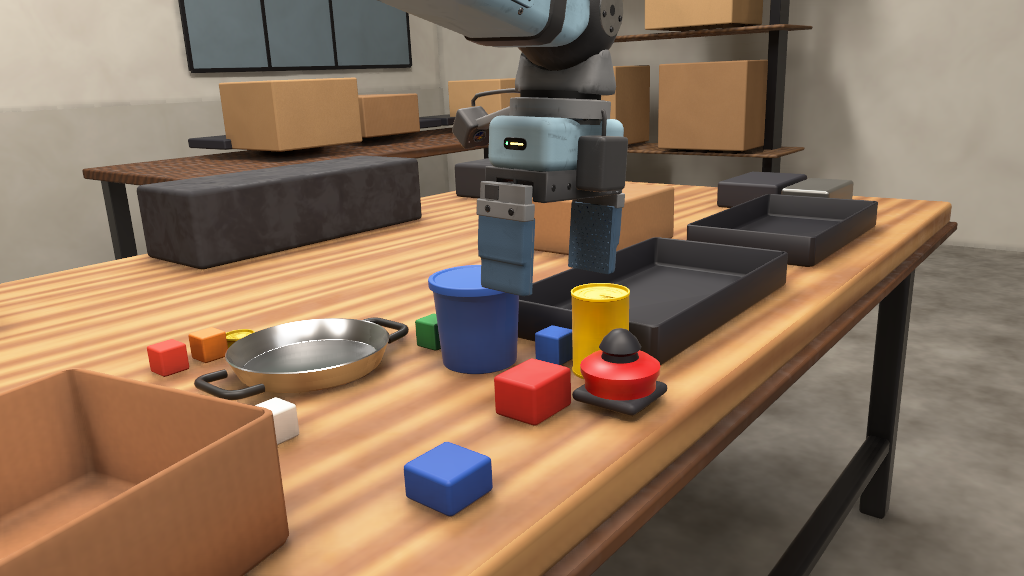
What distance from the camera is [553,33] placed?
0.45m

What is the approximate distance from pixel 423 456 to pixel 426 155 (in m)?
3.53

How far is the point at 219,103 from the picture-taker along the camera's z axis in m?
5.18

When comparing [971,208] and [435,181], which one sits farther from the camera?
[435,181]

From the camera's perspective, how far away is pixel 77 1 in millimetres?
4438

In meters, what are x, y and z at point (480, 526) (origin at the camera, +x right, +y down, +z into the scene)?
(-0.023, 0.172, 0.543)

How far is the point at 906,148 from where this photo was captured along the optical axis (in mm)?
4582

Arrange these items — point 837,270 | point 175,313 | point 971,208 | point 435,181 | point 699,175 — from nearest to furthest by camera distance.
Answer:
point 175,313 < point 837,270 < point 971,208 < point 699,175 < point 435,181

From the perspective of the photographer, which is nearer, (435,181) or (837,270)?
(837,270)

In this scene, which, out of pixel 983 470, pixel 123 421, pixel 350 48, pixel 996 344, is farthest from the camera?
pixel 350 48

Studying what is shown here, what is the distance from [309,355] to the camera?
0.88 m

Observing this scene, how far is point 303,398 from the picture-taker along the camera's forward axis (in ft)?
2.54

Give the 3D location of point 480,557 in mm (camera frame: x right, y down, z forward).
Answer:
(-21, 181, 508)

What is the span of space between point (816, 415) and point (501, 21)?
90.89 inches

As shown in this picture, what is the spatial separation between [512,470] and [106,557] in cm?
30.5

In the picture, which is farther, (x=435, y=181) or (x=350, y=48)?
(x=435, y=181)

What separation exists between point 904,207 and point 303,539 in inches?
60.63

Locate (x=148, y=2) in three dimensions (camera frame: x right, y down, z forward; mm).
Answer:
(-2290, -1798, 4752)

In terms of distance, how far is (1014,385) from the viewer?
101.91 inches

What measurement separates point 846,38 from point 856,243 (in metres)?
3.89

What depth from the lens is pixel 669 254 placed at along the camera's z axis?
1211mm

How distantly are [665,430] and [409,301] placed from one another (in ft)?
1.69

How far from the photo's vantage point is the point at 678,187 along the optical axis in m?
2.05
